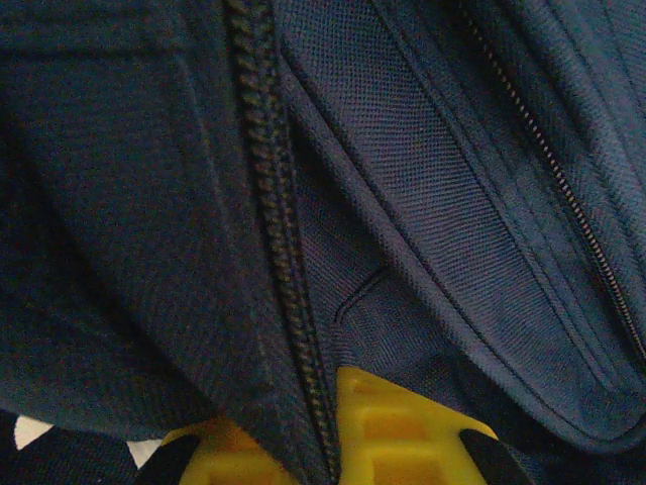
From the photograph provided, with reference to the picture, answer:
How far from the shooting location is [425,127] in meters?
0.087

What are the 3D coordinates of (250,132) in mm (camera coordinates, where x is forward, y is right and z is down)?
(50, -9, -14)

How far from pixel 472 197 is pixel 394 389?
4.8 centimetres

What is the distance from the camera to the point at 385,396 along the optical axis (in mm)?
76

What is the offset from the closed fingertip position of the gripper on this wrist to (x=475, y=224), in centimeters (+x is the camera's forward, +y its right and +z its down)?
(0.2, 3.5, -3.9)

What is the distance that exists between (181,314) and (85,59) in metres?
0.035

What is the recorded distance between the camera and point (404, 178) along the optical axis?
0.085 m

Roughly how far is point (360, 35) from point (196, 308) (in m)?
0.059

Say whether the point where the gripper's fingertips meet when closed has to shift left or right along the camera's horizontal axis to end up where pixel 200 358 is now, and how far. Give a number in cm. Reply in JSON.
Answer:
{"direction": "left", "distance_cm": 2.0}

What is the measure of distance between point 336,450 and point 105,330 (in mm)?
40

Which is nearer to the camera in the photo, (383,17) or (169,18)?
(169,18)

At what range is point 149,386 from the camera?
64 millimetres

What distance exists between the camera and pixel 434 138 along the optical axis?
0.290 feet

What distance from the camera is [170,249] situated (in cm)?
5.4

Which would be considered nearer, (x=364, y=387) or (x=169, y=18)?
(x=169, y=18)

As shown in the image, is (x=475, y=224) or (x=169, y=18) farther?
(x=475, y=224)

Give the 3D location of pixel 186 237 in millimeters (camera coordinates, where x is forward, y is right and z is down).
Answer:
(53, -19, -1)

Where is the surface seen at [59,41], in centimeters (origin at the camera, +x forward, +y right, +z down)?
(4.6, -3.1, -2.3)

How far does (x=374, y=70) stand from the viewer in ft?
0.260

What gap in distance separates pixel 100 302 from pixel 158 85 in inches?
1.40

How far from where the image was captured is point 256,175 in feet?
0.171

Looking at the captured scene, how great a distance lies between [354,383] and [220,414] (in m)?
0.028

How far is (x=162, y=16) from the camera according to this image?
0.146 ft

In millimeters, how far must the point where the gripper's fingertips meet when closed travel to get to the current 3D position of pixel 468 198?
56
